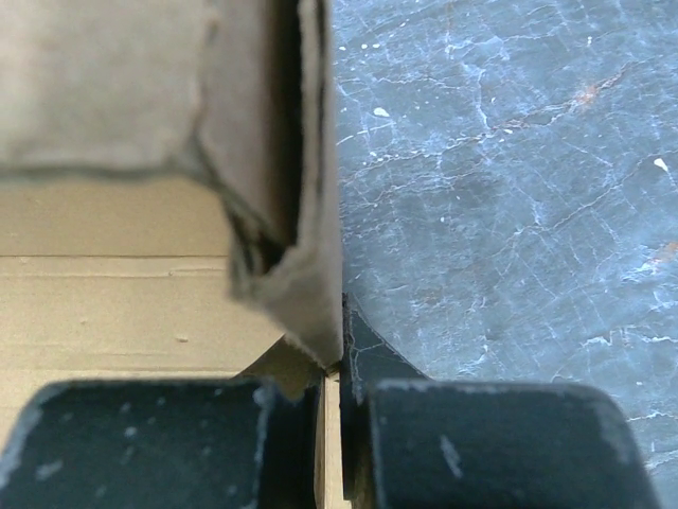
How far is pixel column 640, row 232 located from pixel column 502, row 28? Use cm. Just the number.

14.6

Measure how far pixel column 465, row 367 and pixel column 478, row 315 are from each other. Use cm. Just the number.

2.8

Need depth of pixel column 178, row 454 from the camera. Use cm. Just the number.

3.1

Checking: how far is pixel column 640, row 232 from my camera right now? Use cm. Just the number.

22.4

How far from pixel column 497, row 135 is pixel column 190, row 304? Use cm. Just the number.

19.4

Compute the depth difference, pixel column 502, row 28 minus pixel column 478, row 315. Use cm. Just the number.

3.3

Estimate depth: pixel column 497, row 135. Use cm. Just the number.

23.9

